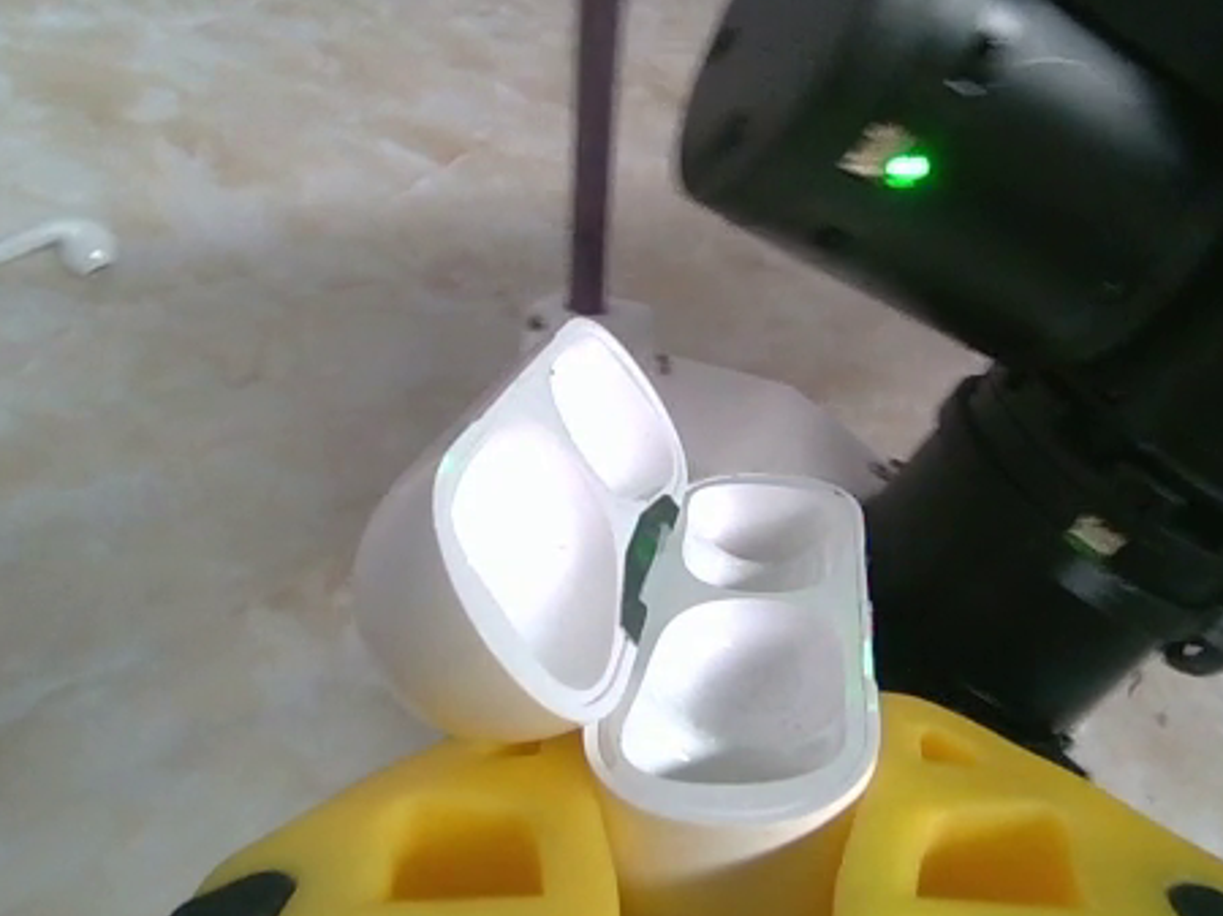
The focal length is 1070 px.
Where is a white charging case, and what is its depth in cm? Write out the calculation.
Pixel: (553, 588)
Endpoints: (420, 460), (873, 766)
Size in the image = sqrt((873 - 420)^2 + (766 - 460)^2) = 547 px
Physical size ≈ 3.8 cm
Depth = focal length * physical size / size in the image = 1070 * 3.8 / 547 = 7.4 cm
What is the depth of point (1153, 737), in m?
0.368
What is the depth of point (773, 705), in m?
0.084
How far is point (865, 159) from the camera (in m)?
0.129
